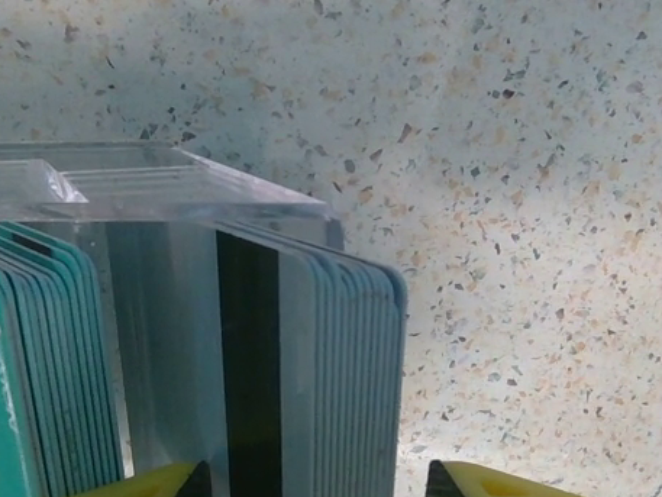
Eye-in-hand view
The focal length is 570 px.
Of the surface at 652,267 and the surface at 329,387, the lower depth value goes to the surface at 329,387.
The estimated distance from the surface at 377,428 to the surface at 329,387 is 1.0 cm.
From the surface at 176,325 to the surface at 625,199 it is 12.9 cm.
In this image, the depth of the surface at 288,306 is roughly 6.8 cm.
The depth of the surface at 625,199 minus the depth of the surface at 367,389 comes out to 8.8 cm.
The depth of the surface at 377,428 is 7.4 cm.
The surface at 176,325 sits 9.0 cm from the camera.
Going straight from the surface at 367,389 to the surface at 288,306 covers 1.5 cm.
